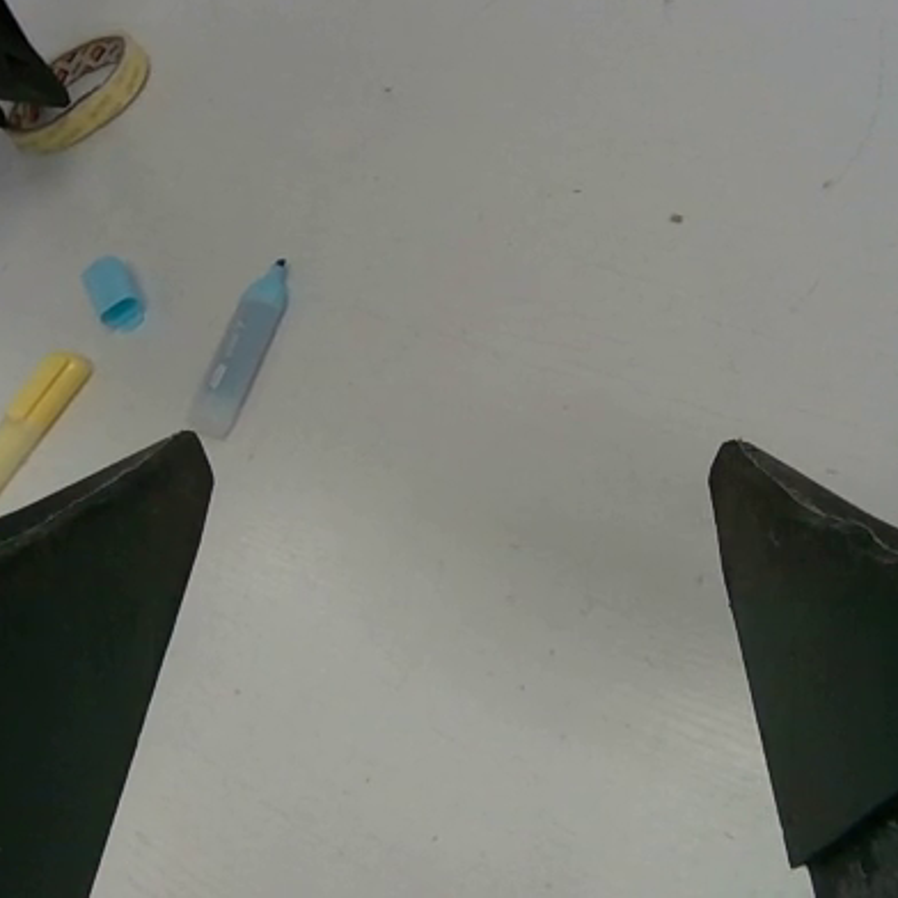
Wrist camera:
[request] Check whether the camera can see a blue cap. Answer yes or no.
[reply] yes
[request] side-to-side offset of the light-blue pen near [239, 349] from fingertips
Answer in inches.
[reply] left by 4.9 inches
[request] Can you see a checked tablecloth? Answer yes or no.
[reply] no
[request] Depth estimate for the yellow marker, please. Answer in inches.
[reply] 18.3 inches
